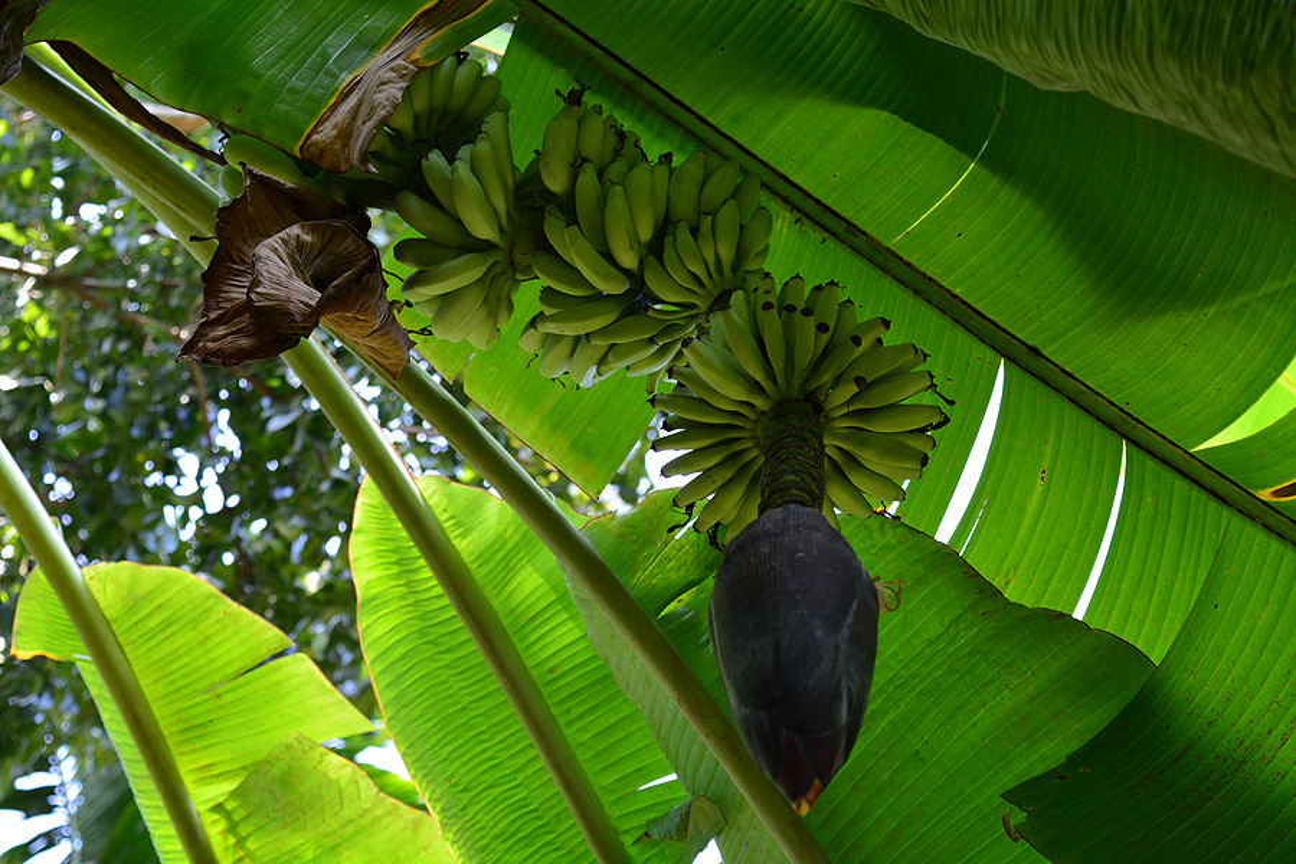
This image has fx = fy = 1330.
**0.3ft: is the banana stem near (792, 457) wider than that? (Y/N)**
N.

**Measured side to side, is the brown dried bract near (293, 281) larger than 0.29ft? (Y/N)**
Y.

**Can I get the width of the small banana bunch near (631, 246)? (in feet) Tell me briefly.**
0.7ft wide.

